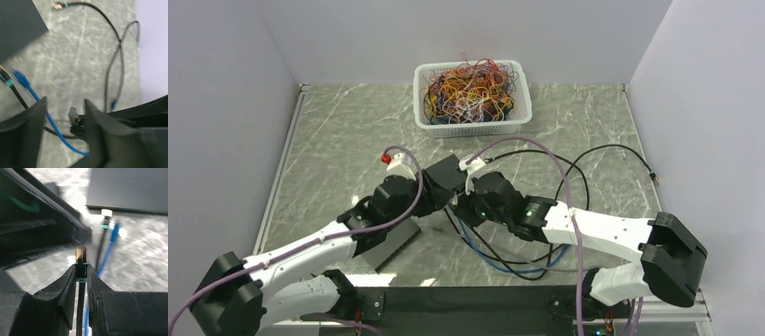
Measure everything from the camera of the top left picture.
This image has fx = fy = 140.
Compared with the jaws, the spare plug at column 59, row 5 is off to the left.
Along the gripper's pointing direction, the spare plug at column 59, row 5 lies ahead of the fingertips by twenty-six centimetres.
